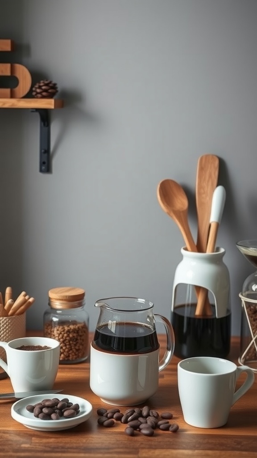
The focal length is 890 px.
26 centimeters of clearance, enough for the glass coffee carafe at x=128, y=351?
Yes.
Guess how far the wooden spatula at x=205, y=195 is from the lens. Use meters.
About 1.508 meters from the camera.
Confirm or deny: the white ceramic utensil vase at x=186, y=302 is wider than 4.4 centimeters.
Yes.
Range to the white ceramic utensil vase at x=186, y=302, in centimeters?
Maybe 145.2 centimeters.
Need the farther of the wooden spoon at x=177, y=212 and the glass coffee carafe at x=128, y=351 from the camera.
The wooden spoon is deeper.
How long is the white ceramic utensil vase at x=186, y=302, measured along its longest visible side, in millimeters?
I'd put the white ceramic utensil vase at x=186, y=302 at 164 millimeters.
